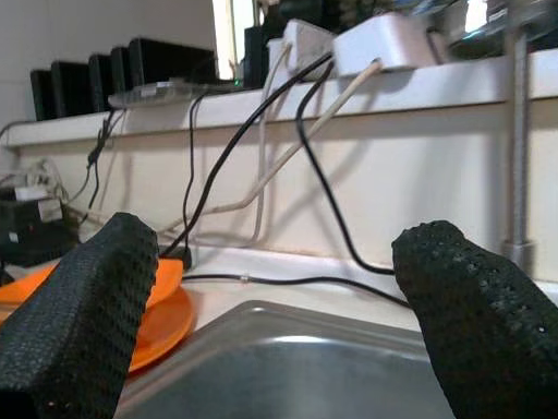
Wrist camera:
<question>Depth-wise, the point at (311, 241) or the point at (504, 251): which comes first?</question>
<answer>the point at (504, 251)</answer>
<question>Is the point at (202, 112) farther from the camera than the point at (512, 264), or is it the other way around?</question>
<answer>the point at (202, 112)</answer>
<question>Distance from camera to the point at (426, 262): does it exceed 5.2cm?</question>
<answer>yep</answer>
<question>In terms of distance from the camera, by what margin does the point at (291, 295) exceed the point at (555, 119), in centimetres?</question>
<answer>13.0cm</answer>
<question>Can you estimate how far the point at (291, 295) is from the point at (504, 251), in centimetres?</question>
<answer>22.8cm</answer>
